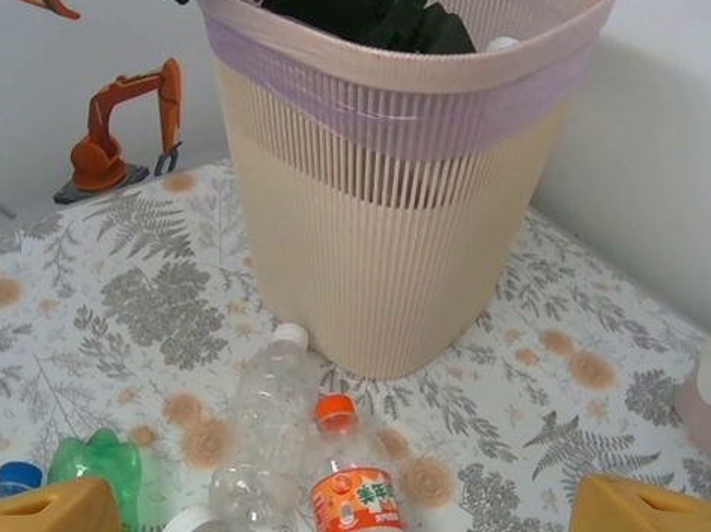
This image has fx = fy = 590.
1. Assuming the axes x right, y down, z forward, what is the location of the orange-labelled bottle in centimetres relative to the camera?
(1.4, 14.0, 37.6)
